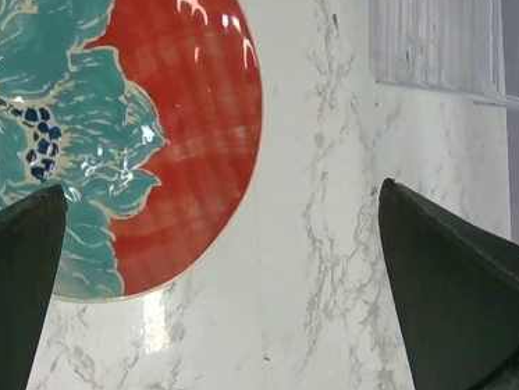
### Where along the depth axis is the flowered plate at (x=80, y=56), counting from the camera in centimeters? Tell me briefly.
It's about 29.1cm away.

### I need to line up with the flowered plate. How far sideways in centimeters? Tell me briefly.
That's 7.5cm to the left.

